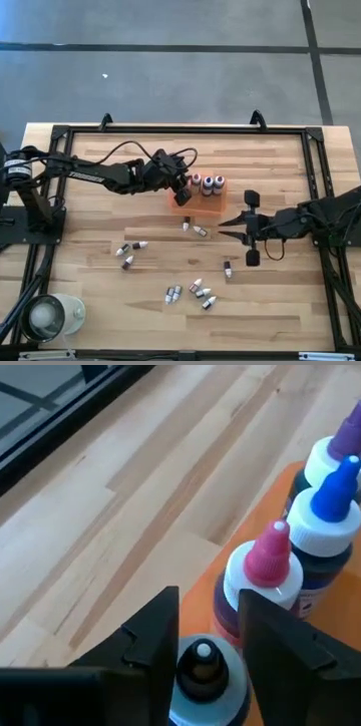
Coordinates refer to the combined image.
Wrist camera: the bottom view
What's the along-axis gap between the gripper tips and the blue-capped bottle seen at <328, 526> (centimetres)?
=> ~2.2 cm
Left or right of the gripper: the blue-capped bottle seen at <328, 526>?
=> Right
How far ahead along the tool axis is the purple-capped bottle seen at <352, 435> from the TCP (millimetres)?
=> ~48 mm
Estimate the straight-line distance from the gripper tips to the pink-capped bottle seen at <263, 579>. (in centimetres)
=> ~1.8 cm
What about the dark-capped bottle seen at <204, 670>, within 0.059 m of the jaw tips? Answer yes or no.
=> Yes
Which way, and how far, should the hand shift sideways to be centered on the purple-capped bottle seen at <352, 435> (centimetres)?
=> Right: 6.0 cm
